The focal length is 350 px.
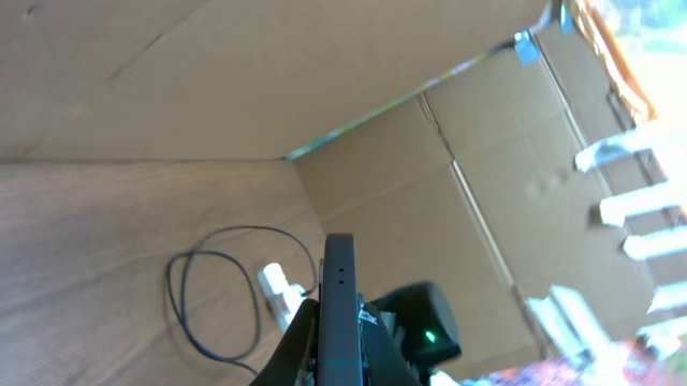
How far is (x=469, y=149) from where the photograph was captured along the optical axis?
0.954 metres

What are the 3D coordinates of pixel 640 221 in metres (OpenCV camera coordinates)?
(0.728, 0.069, 0.850)

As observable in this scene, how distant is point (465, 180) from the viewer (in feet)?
3.161

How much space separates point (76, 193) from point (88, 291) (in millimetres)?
133

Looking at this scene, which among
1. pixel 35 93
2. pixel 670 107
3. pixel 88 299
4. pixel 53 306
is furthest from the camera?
pixel 670 107

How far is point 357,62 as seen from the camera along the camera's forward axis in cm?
61.5

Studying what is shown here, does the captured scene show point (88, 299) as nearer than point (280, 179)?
Yes

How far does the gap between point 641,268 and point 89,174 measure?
3.863 feet

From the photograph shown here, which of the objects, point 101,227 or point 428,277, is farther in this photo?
point 428,277

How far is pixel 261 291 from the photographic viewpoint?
27.76 inches

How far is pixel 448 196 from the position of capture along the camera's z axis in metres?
0.979

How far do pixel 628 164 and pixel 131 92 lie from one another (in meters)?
1.047

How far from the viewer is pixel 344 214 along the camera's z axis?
1.077 m

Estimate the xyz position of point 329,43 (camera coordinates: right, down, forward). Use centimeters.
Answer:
(-2.3, -21.7, 50.2)

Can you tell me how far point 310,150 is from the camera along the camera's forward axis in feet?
3.580

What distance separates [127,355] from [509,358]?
0.938 meters

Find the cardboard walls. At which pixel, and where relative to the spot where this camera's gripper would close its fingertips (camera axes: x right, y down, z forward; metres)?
[215,74], offset (-0.164, -0.186, 0.348)

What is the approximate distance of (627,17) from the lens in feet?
2.707
